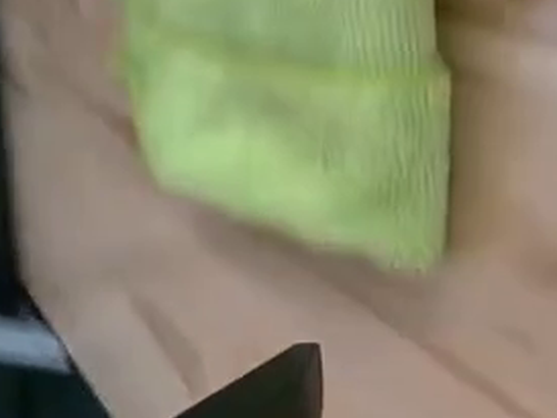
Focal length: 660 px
In the depth comparison of pixel (x=3, y=219) and pixel (x=443, y=180), the closer one is pixel (x=443, y=180).
From the camera's viewpoint, the farther of pixel (x=103, y=341) and pixel (x=460, y=153) is pixel (x=103, y=341).
Pixel (x=555, y=274) and pixel (x=386, y=361) differ in depth, and the closer of them is pixel (x=555, y=274).
Looking through the camera, pixel (x=305, y=206) is about 0.20 m away.
